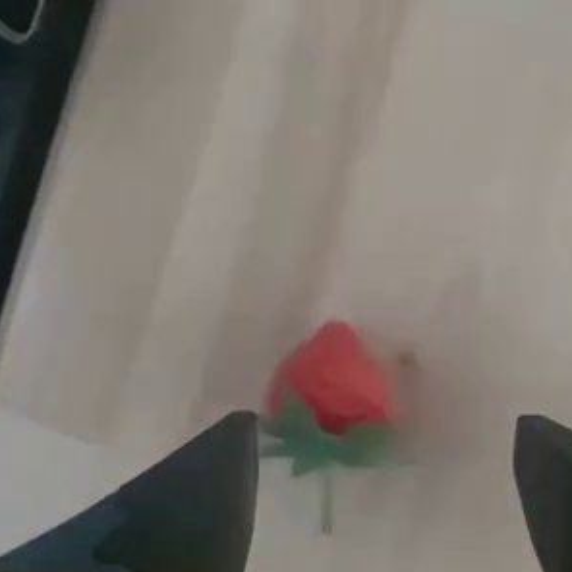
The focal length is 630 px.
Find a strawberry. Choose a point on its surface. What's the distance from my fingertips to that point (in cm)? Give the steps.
Where the fingertips would meet: pixel (395, 450), depth ≈ 10.9 cm
Strawberry: pixel (333, 379), depth ≈ 16.9 cm
Forward = object depth − fingertip depth = 16.9 − 10.9 = 6.0 cm
Right of the fingertips ≈ -1.1 cm
Down from the fingertips ≈ -0.9 cm
Distance = √(forward² + right² + down²) = √(6.0² + (-1.1)² + (-0.9)²) = 6.2 cm
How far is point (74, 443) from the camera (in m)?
0.198
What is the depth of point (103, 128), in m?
0.197
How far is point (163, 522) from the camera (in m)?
0.068
